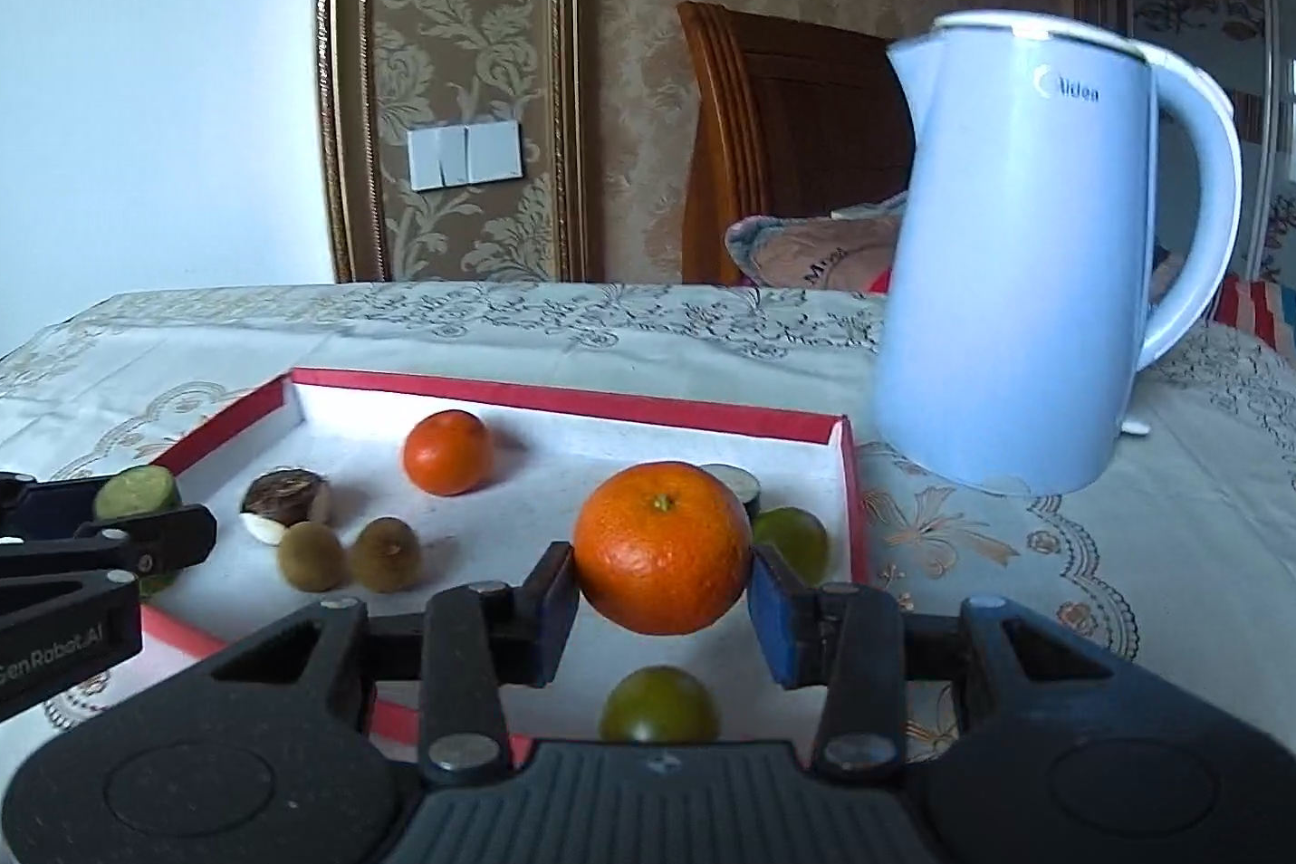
**Along the viewing direction, how far away is the red tray?
A) 136.1 cm
B) 273.6 cm
C) 67.7 cm
D) 33.7 cm**
D

**How wide is the orange where the fingers would close on it?
A) 1.8 cm
B) 3.7 cm
C) 0.4 cm
D) 0.8 cm**
B

**What's the spatial distance between the orange @ (662, 547) and the red tray @ (583, 400)?
A) 21.1 cm
B) 11.0 cm**
A

**If I'm looking through this camera, how far away is the orange?
A) 6.1 cm
B) 13.1 cm
C) 28.2 cm
D) 60.5 cm**
B

